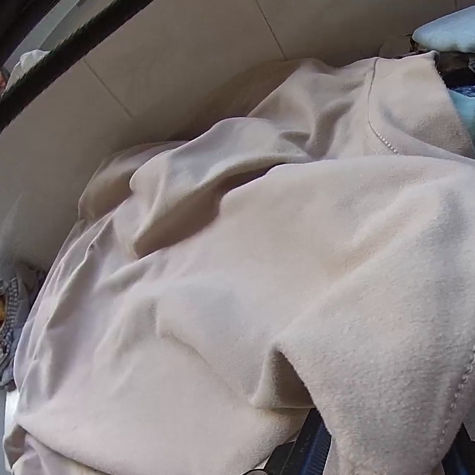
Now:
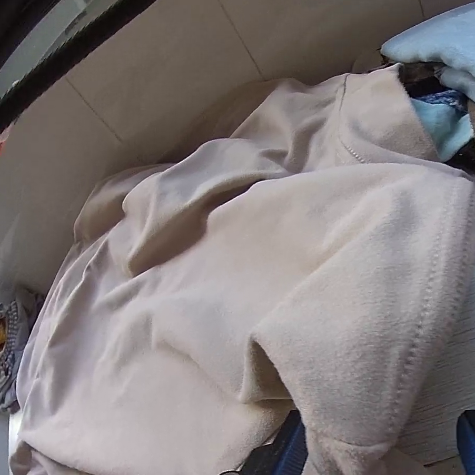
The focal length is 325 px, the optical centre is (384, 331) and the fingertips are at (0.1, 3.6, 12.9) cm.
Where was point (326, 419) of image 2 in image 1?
[367, 452]
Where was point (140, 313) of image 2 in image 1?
[145, 298]
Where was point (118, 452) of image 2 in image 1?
[118, 445]
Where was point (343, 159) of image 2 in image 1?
[374, 147]
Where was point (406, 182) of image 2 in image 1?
[451, 181]
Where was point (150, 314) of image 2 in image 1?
[155, 299]
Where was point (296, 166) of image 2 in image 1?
[319, 151]
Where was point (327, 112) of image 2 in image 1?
[354, 96]
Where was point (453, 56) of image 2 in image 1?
out of view
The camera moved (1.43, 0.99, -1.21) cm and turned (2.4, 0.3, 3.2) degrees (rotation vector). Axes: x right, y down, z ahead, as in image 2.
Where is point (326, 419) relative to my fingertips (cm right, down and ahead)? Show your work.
Match in image 1: (367, 452)
Lens distortion: small
Corrected for the turn = (367, 452) rotated by (-2.4, -0.3, -3.2) degrees = (372, 469)
Parallax in y = 469 - 419 = 50 px
Pixels from centre = 469 - 331 = 138 px
Depth = (focal length * move down - pixels from centre * move ahead) / parallax = (325 * 0.99 - 138 * (-1.21)) / 50 = (321.75 - (-166.98)) / 50 = 488.73 / 50 = 9.8 cm
Right of the camera ≈ -1.8 cm
Down from the camera ≈ 2.8 cm
From the fingertips = (right, down, depth) - fingertips = (-1.8, 2.8, 9.8) - (0.1, 3.6, 12.9) = (-1.9, -0.8, -3.1) cm
Between the fingers? maybe
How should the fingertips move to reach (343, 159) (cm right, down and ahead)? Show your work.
Match in image 1: (374, 147)
Lens distortion: too large to triangulate
Estimated depth ≈ 21.5 cm
Right of the camera ≈ -3.0 cm
Down from the camera ≈ -12.7 cm
From the fingertips = (right, down, depth) - fingertips = (-3.0, -12.7, 21.5) - (0.1, 3.6, 12.9) = (-3.1, -16.3, 8.6) cm
Between the fingers? no
